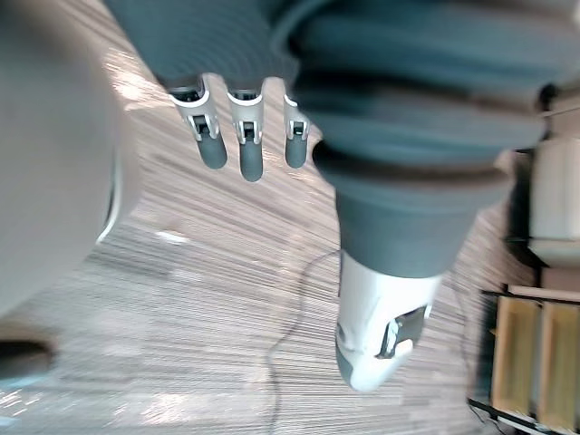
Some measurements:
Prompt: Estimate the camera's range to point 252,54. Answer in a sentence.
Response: The camera is separated from point 252,54 by 2.6 inches.

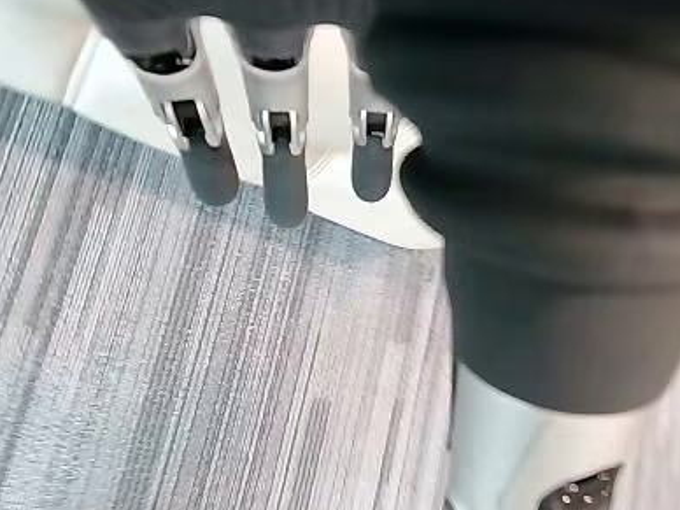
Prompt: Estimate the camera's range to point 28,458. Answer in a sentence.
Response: The camera is separated from point 28,458 by 20.6 inches.

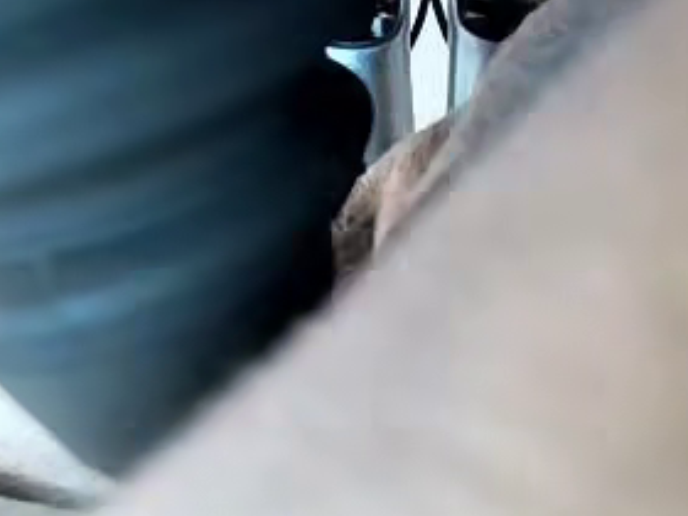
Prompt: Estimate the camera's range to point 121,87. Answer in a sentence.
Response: The camera is separated from point 121,87 by 1.7 inches.

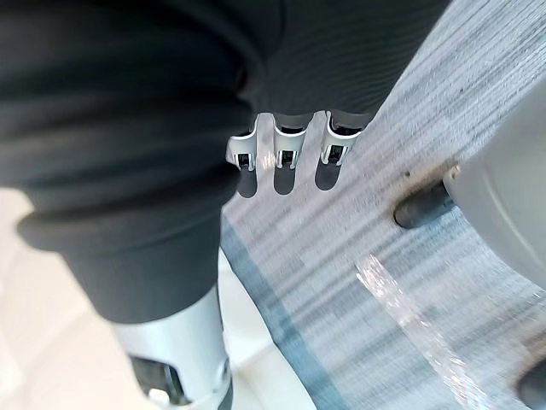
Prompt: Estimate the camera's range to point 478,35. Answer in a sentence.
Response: The camera is separated from point 478,35 by 19.6 inches.

